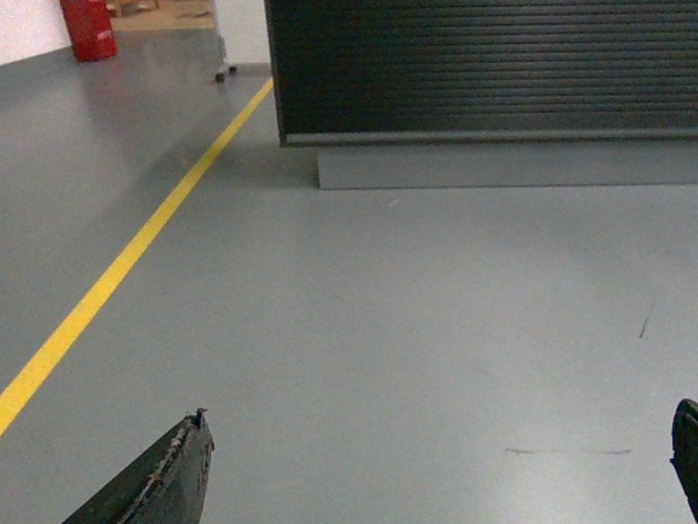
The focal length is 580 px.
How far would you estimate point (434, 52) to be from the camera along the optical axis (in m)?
1.478

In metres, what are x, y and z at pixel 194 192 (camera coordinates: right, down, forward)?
(-0.461, -0.210, 1.771)

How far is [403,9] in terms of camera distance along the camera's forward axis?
1.439 metres

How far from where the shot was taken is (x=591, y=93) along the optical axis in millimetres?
1494

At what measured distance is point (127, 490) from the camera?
0.080 m

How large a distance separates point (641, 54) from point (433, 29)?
54.4 cm

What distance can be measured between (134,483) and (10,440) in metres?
0.984

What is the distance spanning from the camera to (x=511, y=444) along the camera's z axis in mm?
826

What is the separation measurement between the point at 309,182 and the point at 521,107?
670 millimetres

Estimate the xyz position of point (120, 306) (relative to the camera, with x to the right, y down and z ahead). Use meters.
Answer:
(-0.471, 0.093, 1.212)

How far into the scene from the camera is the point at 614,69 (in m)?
1.464

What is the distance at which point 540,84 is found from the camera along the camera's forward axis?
149.4 cm

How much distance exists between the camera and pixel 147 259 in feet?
4.560

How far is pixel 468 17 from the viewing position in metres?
1.437

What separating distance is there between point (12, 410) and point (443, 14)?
4.140 ft

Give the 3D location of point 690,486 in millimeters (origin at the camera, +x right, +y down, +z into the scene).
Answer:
(56, 37, 89)
